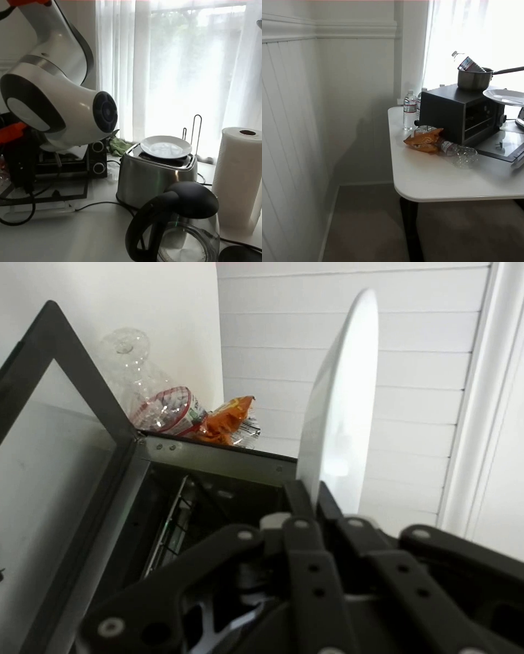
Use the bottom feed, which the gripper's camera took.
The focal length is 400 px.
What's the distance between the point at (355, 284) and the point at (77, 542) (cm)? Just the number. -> 76.8
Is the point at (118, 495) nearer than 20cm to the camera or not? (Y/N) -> N
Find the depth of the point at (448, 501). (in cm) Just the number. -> 104.5
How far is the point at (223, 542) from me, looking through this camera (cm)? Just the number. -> 11.5
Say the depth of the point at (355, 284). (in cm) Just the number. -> 85.7
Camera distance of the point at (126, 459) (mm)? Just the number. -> 383
